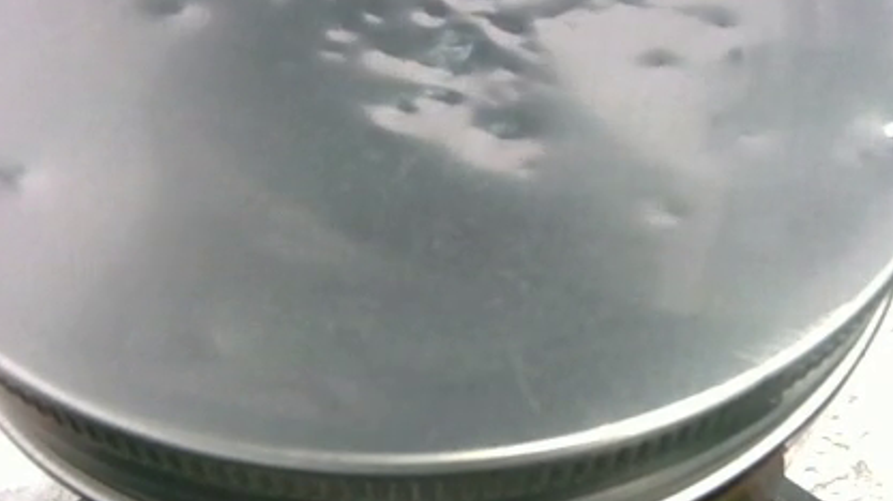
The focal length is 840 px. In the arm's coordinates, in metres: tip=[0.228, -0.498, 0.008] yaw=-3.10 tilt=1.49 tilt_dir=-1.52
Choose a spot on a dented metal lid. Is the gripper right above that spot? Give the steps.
Dented metal lid: at (392, 157)
Spot straight below the gripper: (456, 457)
Offset right in the picture ≈ 0.002 m
Offset up in the picture ≈ -0.026 m, ignoring height (the point only appears above the landing spot because of the viewpoint)
Picture right, in the arm's axes = (cos(yaw), sin(yaw)) = (cos(-3.10), sin(-3.10)) = (-0.999, -0.042)
Picture up, in the arm's axes = (-sin(yaw), cos(yaw)) = (0.042, -0.999)
Move = offset right × picture right + offset up × picture up = 0.002 × (-0.999, -0.042) + (-0.026) × (0.042, -0.999) = (-0.003, 0.026) m
Target = tip + move = (0.228, -0.498) + (-0.003, 0.026) = (0.225, -0.472) m
Distance to move = √((-0.003)² + 0.026²) = 0.026 m
Lined up (within 0.02 m)? 0.026 ≥ 0.02, so no
